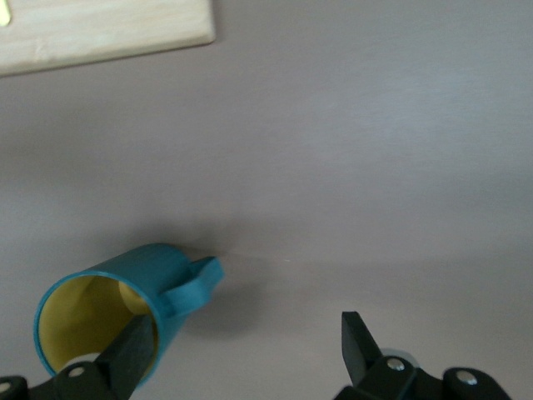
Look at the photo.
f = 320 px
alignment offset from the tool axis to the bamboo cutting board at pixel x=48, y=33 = left: 164 millimetres, then up: 182 millimetres
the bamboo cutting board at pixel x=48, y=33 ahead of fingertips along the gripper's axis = 116 millimetres
